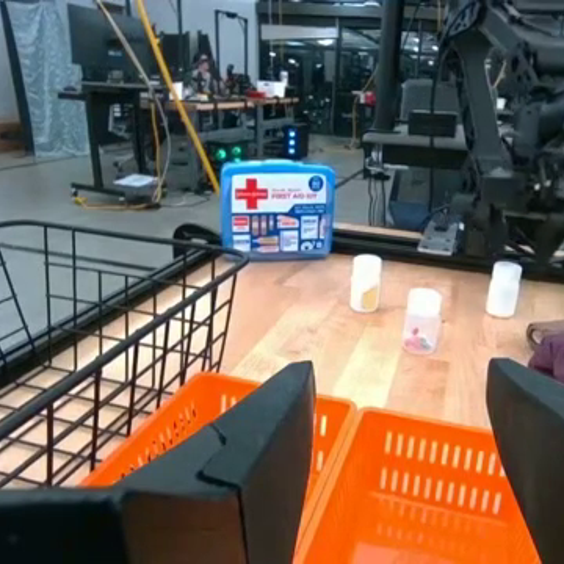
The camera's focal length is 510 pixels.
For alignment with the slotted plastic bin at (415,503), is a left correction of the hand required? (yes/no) No.
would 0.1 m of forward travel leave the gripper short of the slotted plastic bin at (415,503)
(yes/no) Yes.
